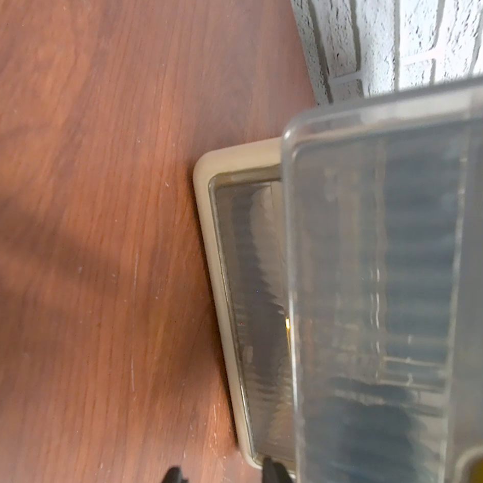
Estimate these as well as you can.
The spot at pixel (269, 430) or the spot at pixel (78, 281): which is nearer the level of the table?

the spot at pixel (78, 281)

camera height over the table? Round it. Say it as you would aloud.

eleven centimetres

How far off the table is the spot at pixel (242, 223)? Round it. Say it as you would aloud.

three centimetres

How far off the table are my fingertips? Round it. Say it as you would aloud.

six centimetres

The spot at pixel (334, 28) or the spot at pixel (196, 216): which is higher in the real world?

the spot at pixel (334, 28)

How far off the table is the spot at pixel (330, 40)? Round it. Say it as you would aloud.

three centimetres

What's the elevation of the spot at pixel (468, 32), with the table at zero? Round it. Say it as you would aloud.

eighteen centimetres

